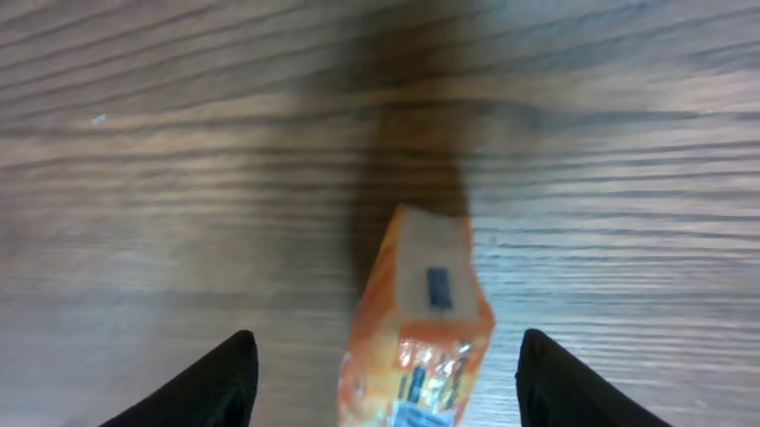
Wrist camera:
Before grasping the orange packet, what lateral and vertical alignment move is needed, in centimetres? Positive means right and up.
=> +1.1, +1.0
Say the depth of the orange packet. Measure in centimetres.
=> 9.1
